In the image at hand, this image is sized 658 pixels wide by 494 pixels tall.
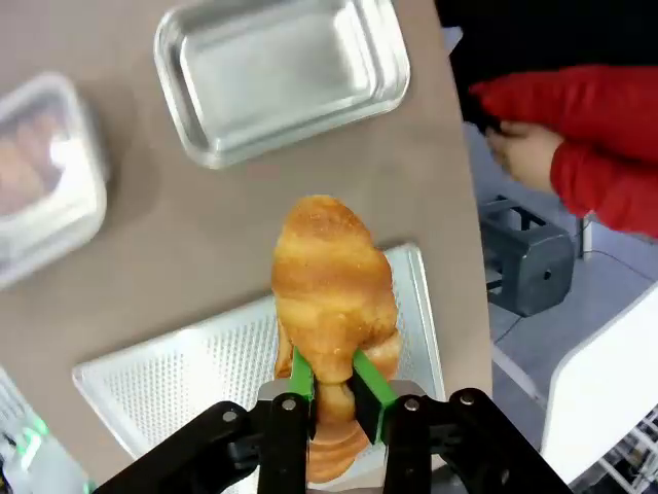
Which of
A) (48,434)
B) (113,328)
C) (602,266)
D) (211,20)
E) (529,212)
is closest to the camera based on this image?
(211,20)

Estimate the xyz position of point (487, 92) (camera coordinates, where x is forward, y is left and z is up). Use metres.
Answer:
(0.450, -0.219, 0.225)

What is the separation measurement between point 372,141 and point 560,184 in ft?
0.805

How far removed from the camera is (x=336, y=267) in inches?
4.80

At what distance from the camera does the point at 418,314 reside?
0.414m

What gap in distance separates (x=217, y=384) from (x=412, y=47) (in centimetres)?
40.7

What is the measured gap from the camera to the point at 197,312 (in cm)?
35.3

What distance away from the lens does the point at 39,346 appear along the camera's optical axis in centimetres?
31.9

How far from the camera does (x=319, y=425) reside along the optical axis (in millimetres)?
124

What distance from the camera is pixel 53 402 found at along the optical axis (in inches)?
13.48

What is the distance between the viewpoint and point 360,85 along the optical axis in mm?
316

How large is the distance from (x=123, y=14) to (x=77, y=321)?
30.6 centimetres

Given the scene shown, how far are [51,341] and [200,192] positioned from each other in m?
0.244

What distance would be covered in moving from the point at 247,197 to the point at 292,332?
228 mm

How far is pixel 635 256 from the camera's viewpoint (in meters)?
1.643

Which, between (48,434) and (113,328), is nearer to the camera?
(113,328)

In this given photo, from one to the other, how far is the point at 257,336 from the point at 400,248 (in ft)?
0.565

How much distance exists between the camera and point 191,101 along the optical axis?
11.34 inches

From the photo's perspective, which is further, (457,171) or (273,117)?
(457,171)

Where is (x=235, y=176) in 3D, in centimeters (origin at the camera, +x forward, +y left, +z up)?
(32.2, 8.4, 7.0)

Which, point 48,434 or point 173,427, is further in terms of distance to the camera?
point 48,434

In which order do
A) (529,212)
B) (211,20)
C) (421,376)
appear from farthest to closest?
(529,212) → (421,376) → (211,20)

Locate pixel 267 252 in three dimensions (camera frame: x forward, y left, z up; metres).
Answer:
(0.351, 0.059, 0.002)
